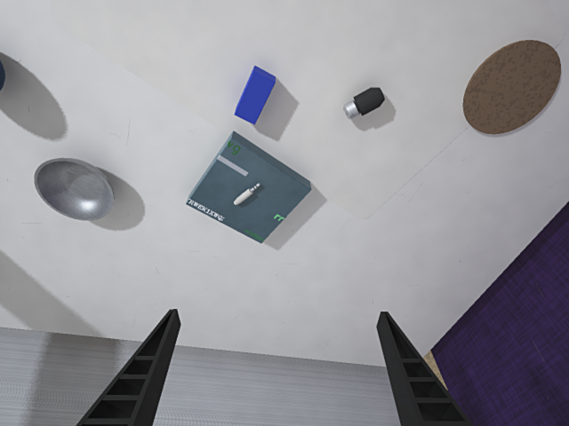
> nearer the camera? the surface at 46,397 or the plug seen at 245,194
the plug seen at 245,194
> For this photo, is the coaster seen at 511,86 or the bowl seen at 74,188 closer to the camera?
the coaster
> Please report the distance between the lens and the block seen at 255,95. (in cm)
30.5 cm
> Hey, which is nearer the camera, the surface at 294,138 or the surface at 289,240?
the surface at 294,138
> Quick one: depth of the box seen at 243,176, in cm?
35.9 cm
